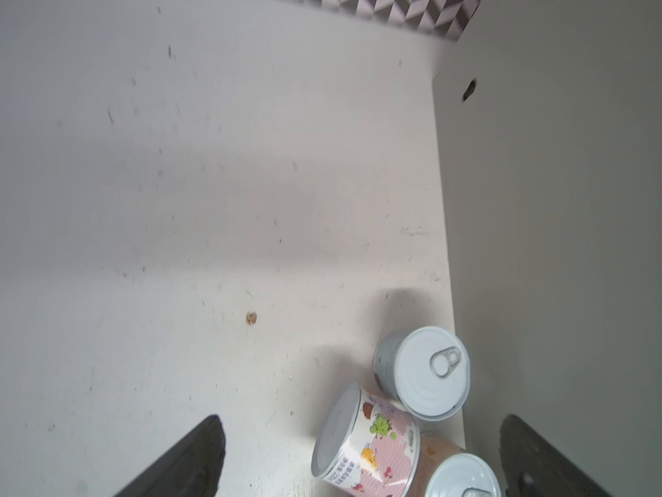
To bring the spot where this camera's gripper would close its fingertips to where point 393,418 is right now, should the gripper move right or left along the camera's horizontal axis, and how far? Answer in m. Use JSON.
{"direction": "right", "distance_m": 0.043}

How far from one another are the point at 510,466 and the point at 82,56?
486 mm

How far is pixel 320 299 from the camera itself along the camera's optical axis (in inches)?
11.72

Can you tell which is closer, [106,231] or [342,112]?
[106,231]

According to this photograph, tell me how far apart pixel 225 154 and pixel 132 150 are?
0.302 feet

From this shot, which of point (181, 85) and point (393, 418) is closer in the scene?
point (393, 418)

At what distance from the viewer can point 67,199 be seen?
30.0 cm

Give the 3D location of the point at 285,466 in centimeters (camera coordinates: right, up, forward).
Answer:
(-4.4, -19.7, 25.7)

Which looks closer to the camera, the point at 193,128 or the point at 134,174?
the point at 134,174

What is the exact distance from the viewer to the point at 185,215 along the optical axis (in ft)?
1.009

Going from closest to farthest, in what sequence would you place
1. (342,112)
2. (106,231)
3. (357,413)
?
(357,413) → (106,231) → (342,112)

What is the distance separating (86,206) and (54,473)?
0.223m

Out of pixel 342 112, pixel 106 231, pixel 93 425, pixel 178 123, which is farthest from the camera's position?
pixel 342 112

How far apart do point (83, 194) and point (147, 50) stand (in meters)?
0.175

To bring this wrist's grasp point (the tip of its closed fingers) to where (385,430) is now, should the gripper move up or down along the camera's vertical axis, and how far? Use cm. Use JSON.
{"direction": "down", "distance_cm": 7.5}

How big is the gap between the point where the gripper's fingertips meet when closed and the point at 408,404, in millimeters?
154

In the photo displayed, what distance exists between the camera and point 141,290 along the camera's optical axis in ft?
0.937

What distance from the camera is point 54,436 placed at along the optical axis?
9.89 inches

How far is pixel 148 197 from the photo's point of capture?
308 mm

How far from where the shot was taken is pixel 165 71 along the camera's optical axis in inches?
13.85

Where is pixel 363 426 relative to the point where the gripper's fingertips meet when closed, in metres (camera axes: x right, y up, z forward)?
(0.018, -0.069, 0.111)

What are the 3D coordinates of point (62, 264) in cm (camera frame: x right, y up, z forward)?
(-25.2, -1.6, 28.5)

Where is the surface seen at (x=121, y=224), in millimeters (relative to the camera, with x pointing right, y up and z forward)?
(-209, 20, 299)

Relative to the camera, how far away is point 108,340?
0.896 feet

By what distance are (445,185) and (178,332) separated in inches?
13.57

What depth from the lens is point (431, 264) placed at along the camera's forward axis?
33.1 centimetres

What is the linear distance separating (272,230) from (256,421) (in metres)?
0.182
